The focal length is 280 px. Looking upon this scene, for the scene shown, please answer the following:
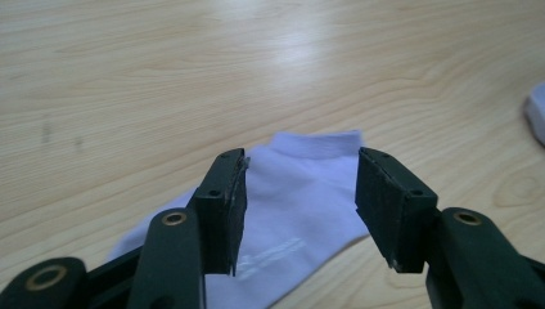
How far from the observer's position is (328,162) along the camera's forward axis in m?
0.192

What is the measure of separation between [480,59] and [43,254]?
39.2cm

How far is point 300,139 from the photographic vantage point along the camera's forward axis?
197 millimetres

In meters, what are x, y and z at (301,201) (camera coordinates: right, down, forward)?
(0.018, 0.029, 0.174)

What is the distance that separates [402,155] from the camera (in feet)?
0.678

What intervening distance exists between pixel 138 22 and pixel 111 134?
5.87 inches

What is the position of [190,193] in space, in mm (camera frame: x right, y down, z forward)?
(-52, 25, 178)

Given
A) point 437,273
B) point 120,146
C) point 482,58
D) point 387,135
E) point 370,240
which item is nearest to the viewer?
point 437,273

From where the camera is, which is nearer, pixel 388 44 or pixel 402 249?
pixel 402 249

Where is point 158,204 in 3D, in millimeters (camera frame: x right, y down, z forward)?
(-71, 31, 174)

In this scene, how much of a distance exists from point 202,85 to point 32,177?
5.26 inches

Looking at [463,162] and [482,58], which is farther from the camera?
[482,58]

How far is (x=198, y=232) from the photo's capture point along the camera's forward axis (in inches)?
2.56

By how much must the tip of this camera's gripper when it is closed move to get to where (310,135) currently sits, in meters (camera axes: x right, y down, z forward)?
(0.017, -0.015, 0.085)

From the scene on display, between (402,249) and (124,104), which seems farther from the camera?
(124,104)

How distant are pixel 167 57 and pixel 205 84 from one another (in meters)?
0.051

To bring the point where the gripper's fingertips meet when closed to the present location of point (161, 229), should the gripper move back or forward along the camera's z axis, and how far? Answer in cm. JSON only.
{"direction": "back", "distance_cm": 4.6}

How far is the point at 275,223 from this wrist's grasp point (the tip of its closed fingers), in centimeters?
6.8

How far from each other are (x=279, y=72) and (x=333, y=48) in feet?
0.228

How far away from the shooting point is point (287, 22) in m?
0.301

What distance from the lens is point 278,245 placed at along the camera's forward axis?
159 mm

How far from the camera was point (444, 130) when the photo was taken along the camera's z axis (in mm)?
223

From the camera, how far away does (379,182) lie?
0.278ft

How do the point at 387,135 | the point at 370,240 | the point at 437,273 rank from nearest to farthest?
the point at 437,273 < the point at 370,240 < the point at 387,135

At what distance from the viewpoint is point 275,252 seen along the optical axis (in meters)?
0.157

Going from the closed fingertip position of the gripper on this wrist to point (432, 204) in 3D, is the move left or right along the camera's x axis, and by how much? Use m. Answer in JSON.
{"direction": "right", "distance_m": 0.030}

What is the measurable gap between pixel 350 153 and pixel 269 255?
0.296 ft
